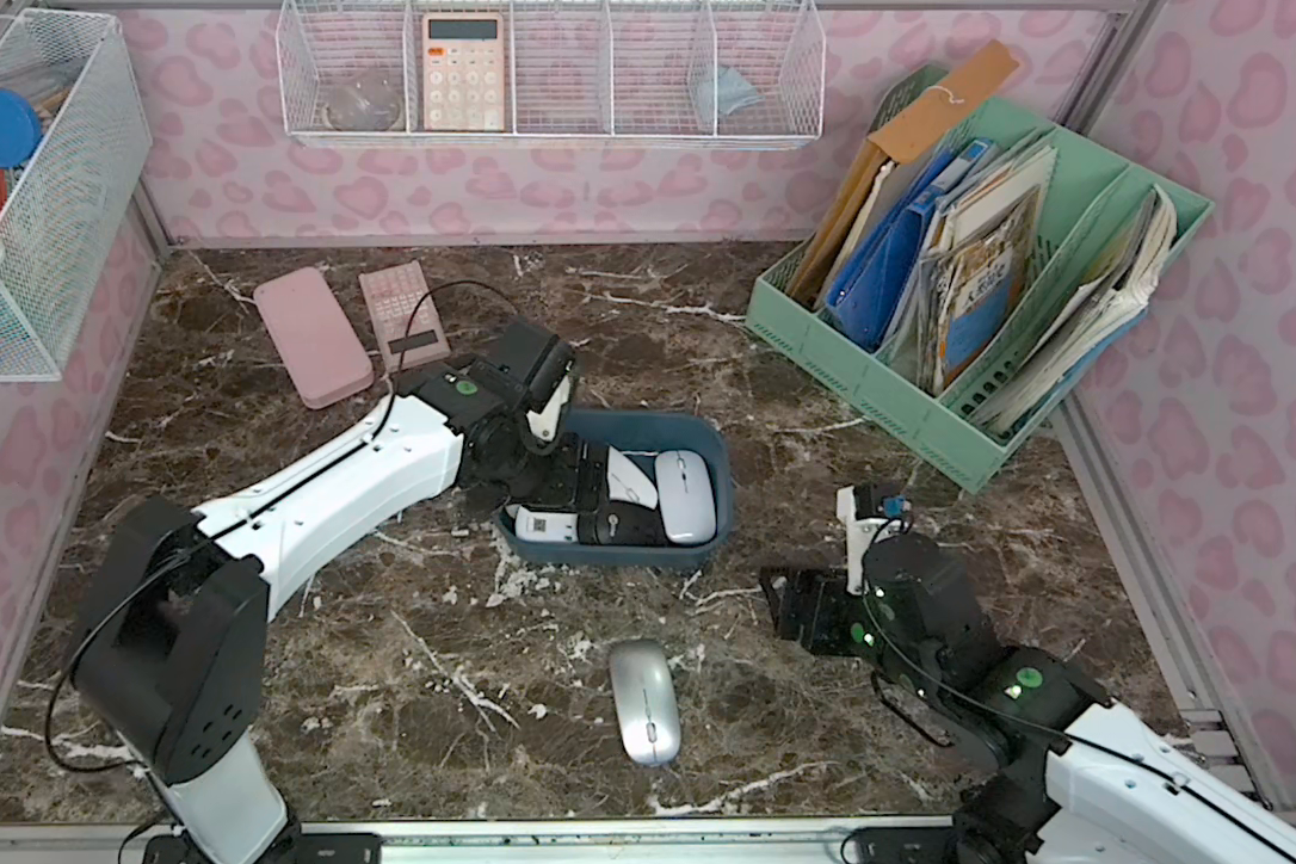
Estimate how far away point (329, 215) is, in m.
1.241
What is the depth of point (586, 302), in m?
1.164
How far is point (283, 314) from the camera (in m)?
1.138
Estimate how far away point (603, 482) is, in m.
0.775
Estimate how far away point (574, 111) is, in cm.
113.8
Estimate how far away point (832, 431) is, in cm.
103.5
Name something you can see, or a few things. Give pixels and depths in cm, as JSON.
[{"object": "silver computer mouse", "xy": [642, 684], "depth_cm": 86.6}, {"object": "white flat computer mouse", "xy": [624, 482], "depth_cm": 95.7}, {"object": "black computer mouse", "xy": [622, 525], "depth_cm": 90.4}, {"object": "teal storage box", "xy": [636, 431], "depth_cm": 100.4}, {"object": "white boxy computer mouse", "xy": [531, 525], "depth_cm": 90.6}, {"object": "white slim computer mouse", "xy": [687, 506], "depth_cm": 95.2}]
